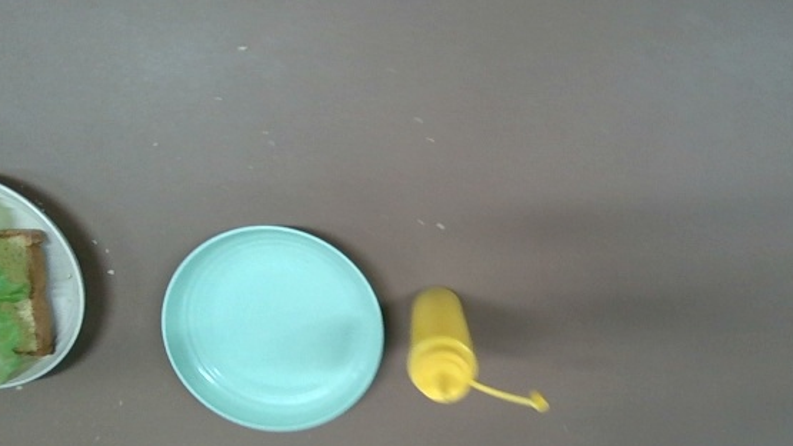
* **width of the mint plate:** 20.0 cm
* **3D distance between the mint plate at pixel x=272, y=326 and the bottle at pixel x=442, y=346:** 21.0 cm
